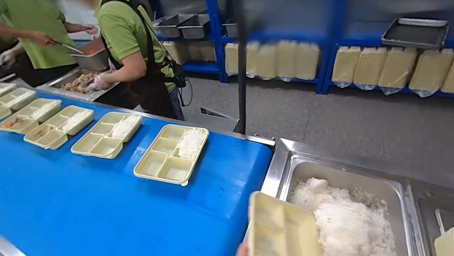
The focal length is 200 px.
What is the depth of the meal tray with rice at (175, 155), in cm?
74.4
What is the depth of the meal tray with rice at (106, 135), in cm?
88.6
